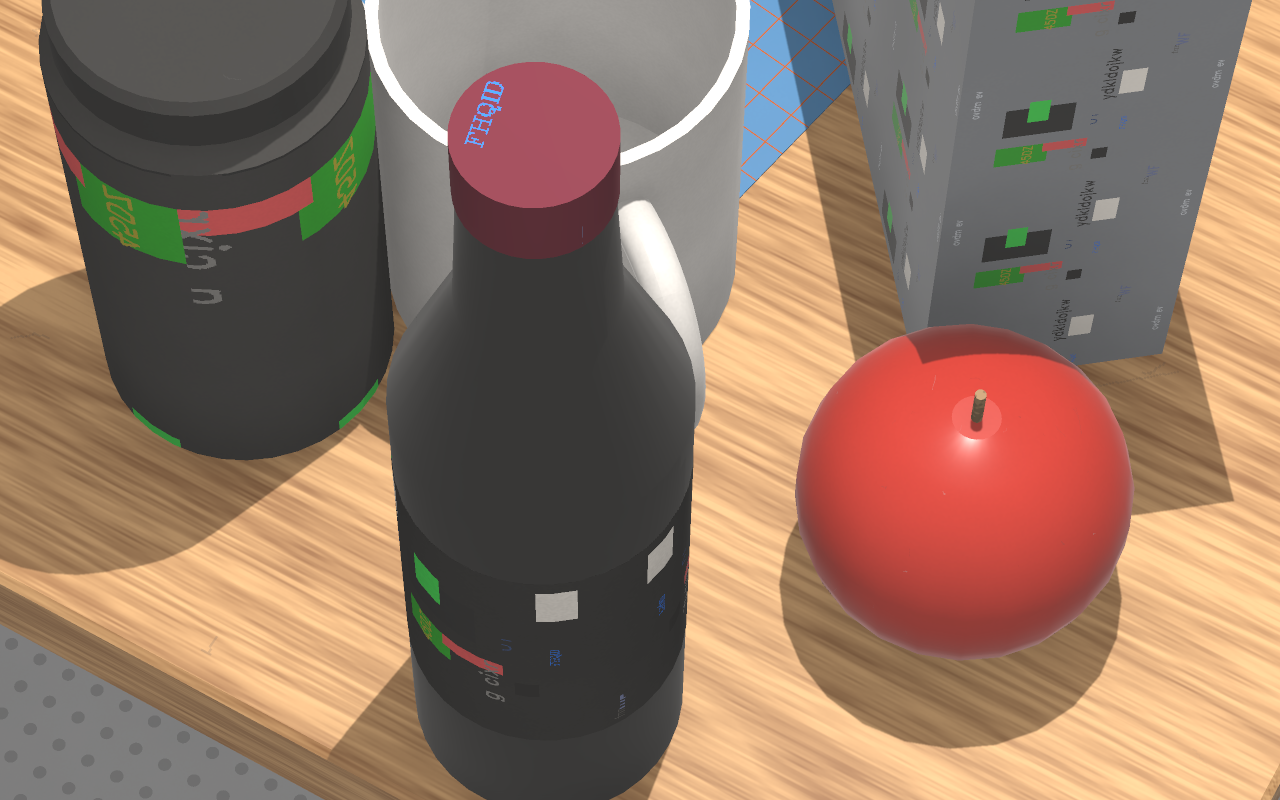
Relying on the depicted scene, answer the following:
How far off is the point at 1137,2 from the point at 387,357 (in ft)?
0.696

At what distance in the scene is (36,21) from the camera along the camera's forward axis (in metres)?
0.971

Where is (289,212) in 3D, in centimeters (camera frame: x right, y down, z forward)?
(-7.3, -3.9, 82.0)

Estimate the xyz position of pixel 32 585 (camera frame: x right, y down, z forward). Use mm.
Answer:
(-138, 42, 898)

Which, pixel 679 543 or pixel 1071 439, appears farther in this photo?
pixel 1071 439

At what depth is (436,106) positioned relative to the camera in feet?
3.050

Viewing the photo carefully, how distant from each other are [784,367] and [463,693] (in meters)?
0.139

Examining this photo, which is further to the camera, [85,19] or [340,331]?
[340,331]

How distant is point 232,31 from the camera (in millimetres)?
791

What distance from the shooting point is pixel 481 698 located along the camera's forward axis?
825mm

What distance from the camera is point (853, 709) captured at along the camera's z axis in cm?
88.5

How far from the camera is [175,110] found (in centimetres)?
78.4

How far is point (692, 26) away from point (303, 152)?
12.8cm

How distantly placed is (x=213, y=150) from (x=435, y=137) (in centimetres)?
5.7

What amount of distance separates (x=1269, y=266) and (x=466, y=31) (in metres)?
0.199

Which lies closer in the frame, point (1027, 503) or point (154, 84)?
point (154, 84)

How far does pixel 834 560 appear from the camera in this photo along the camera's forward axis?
856mm

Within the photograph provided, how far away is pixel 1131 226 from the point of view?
2.863 feet

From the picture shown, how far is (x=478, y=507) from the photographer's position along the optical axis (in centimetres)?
75.0

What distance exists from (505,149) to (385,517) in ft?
0.781

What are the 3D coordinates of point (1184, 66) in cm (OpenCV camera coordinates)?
(11.3, -6.9, 81.8)
